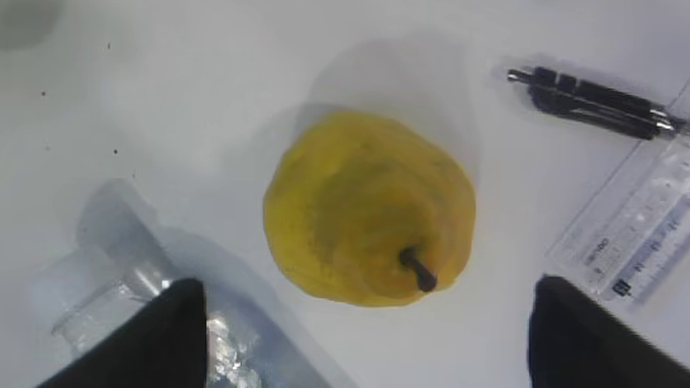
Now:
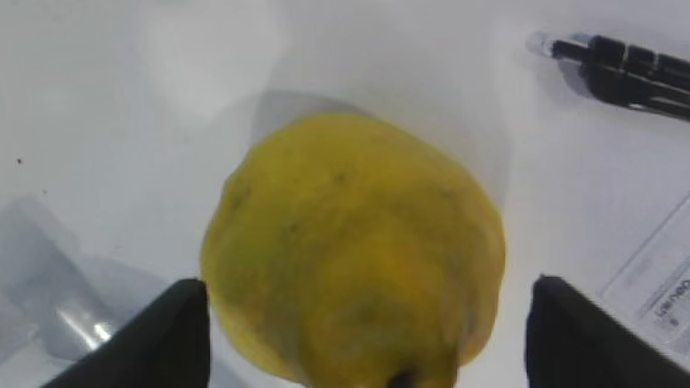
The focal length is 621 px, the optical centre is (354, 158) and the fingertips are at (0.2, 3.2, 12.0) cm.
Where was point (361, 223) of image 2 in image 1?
[381, 168]
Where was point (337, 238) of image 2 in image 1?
[366, 176]
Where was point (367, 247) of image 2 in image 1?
[386, 180]
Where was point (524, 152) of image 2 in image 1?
[490, 146]
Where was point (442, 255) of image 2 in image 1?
[433, 190]
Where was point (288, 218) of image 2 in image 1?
[332, 169]
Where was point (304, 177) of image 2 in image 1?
[341, 145]
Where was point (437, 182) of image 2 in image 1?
[430, 155]
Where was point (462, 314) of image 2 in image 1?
[446, 232]
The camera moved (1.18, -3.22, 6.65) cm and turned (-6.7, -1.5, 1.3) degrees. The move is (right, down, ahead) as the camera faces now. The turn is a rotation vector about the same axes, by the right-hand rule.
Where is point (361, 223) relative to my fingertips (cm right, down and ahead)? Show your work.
In image 1: (381, 168)
Lens distortion: small
Without the rotation = (381, 168) rotated by (6.7, 1.5, -1.3) degrees = (397, 94)
Parallax in y = 94 - 223 = -129 px
Pixels from centre = 94 - 158 = -64 px
Depth = (focal length * move down - pixels from centre * move ahead) / parallax = (621 * (-3.22) - (-64) * 6.65) / (-129) = (-1999.62 - (-425.6)) / (-129) = -1574.02 / (-129) = 12.2 cm
Right of the camera = (x - centre x) * depth / focal length = (361 - 354) * 12.2 / 621 = 0.1 cm
Down from the camera = (y - centre y) * depth / focal length = (223 - 158) * 12.2 / 621 = 1.3 cm
From the fingertips = (right, down, depth) - fingertips = (0.1, 1.3, 12.2) - (0.2, 3.2, 12.0) = (-0.1, -1.9, 0.2) cm
Is that point where the fingertips would close? maybe
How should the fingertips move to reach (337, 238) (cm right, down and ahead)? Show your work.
In image 1: (366, 176)
Lens distortion: small
Without the rotation = (366, 176) rotated by (6.7, 1.5, -1.3) degrees = (382, 103)
Parallax in y = 103 - 238 = -135 px
Pixels from centre = 103 - 158 = -55 px
Depth = (focal length * move down - pixels from centre * move ahead) / parallax = (621 * (-3.22) - (-55) * 6.65) / (-135) = (-1999.62 - (-365.75)) / (-135) = -1633.87 / (-135) = 12.1 cm
Right of the camera = (x - centre x) * depth / focal length = (337 - 354) * 12.1 / 621 = -0.3 cm
Down from the camera = (y - centre y) * depth / focal length = (238 - 158) * 12.1 / 621 = 1.6 cm
From the fingertips = (right, down, depth) - fingertips = (-0.3, 1.6, 12.1) - (0.2, 3.2, 12.0) = (-0.5, -1.6, 0.1) cm
Is that point where the fingertips would close? maybe
